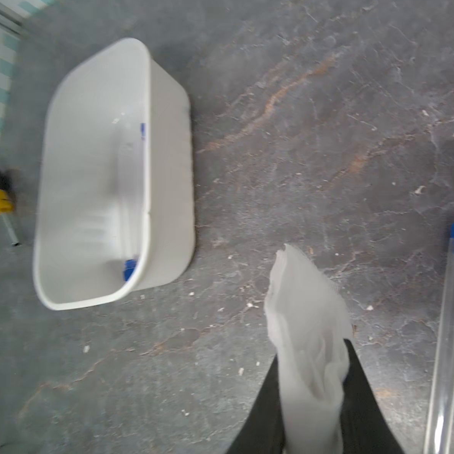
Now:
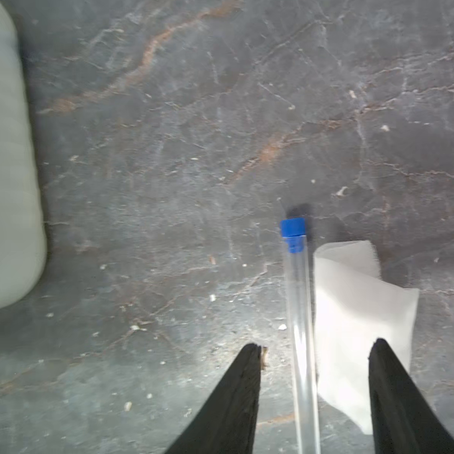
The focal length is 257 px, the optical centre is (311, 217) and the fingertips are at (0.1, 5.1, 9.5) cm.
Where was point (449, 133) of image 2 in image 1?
out of view
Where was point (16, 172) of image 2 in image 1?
[183, 189]
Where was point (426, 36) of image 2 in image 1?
out of view
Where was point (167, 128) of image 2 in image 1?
[280, 154]
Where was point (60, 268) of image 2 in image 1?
[201, 258]
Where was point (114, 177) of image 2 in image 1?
[241, 191]
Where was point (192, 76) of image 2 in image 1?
[299, 116]
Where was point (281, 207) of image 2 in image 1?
[367, 205]
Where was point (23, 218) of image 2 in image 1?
[184, 221]
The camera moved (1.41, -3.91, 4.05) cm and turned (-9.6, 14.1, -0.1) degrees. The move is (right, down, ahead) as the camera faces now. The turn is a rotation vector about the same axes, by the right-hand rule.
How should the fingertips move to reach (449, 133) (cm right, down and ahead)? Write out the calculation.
Match in image 1: out of view, so can't triangulate
Depth by eye ≈ 16.5 cm
Right of the camera ≈ 8.9 cm
Down from the camera ≈ -5.0 cm
Offset = (right, down, depth) − fingertips = (8.9, -5.0, 16.5) − (0.1, 5.1, 9.5) = (8.8, -10.1, 7.0) cm
Between the fingers? no
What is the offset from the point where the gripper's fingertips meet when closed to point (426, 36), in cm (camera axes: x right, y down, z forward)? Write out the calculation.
Match in image 1: out of view, so can't triangulate
Depth by eye ≈ 16.7 cm
Right of the camera ≈ 7.5 cm
Down from the camera ≈ -10.9 cm
Offset = (right, down, depth) − fingertips = (7.5, -10.9, 16.7) − (0.1, 5.1, 9.5) = (7.4, -16.0, 7.2) cm
Between the fingers? no
